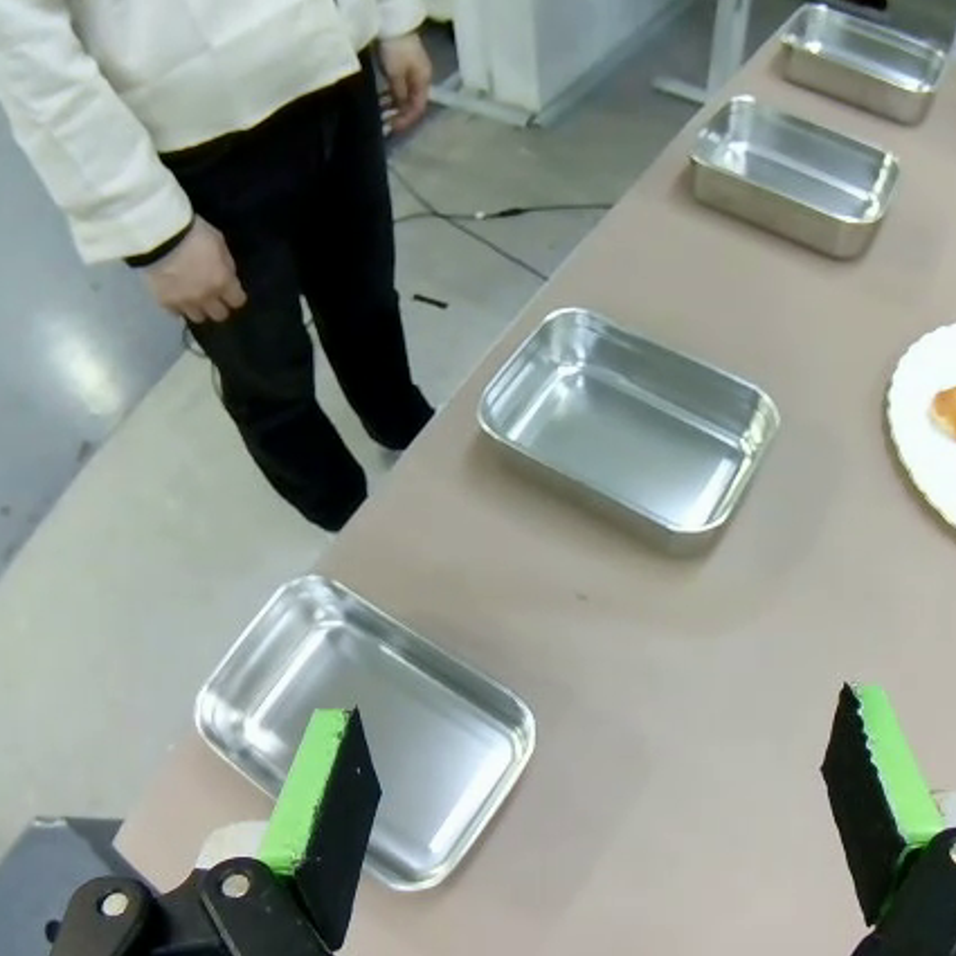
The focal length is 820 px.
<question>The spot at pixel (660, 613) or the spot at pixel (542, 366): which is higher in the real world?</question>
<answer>The spot at pixel (542, 366) is higher.</answer>
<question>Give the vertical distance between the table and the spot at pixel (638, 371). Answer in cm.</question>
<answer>It's 2.5 cm up.</answer>
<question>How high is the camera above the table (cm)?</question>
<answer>The camera is at 49.9 cm.</answer>
